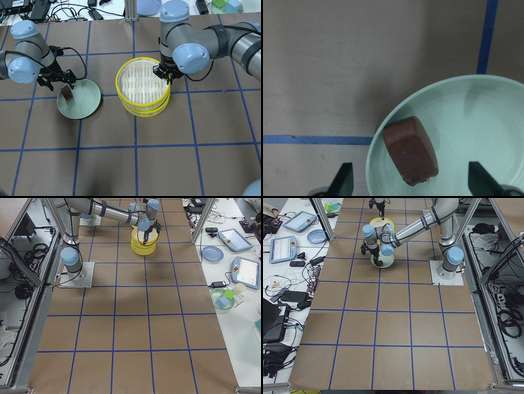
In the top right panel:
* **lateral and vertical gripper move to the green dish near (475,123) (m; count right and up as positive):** 0.072, 0.028
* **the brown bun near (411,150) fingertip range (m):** 0.014
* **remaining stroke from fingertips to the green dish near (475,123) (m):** 0.040
